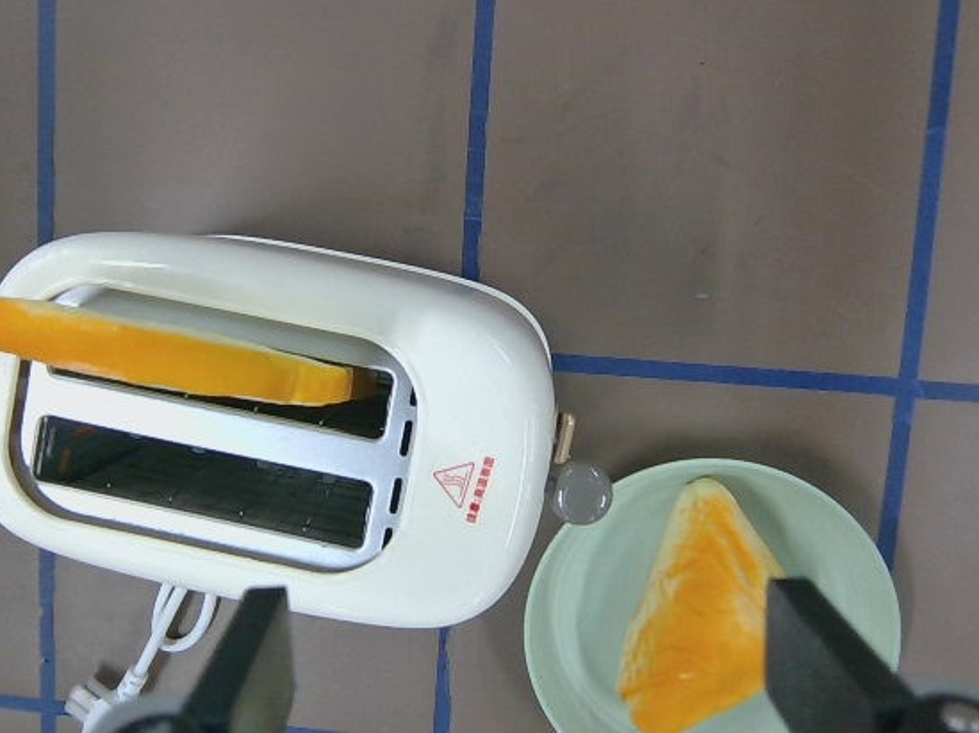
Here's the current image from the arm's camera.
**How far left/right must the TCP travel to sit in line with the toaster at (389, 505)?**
Probably 4 centimeters left.

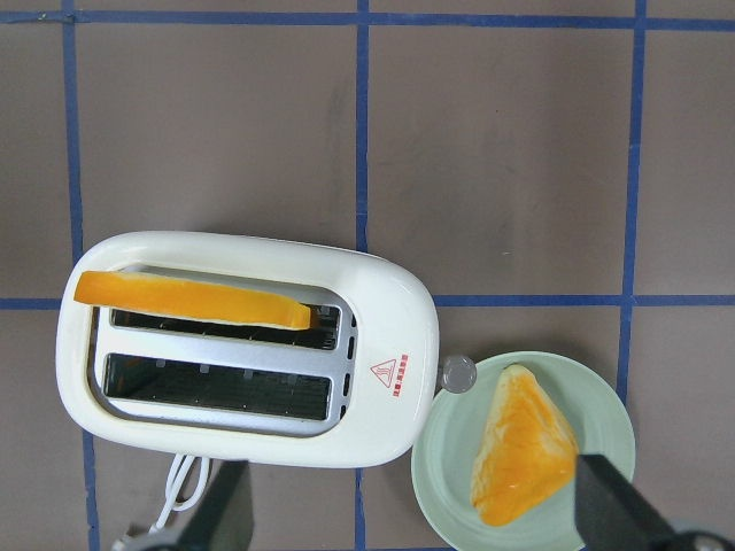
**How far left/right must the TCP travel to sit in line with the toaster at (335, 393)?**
Probably 3 centimeters left.

